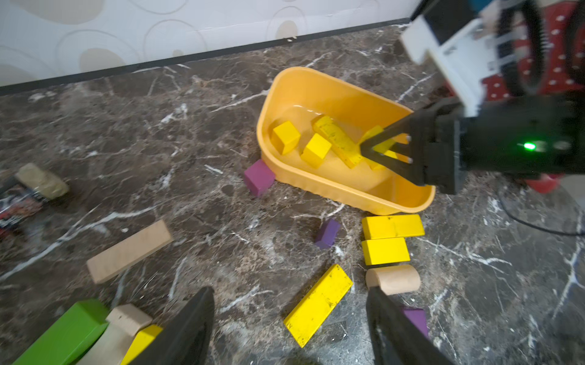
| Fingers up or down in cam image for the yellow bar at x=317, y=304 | down |
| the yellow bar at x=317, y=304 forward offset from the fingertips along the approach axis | 8.9 cm |
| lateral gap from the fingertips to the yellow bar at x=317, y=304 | right by 3.2 cm |
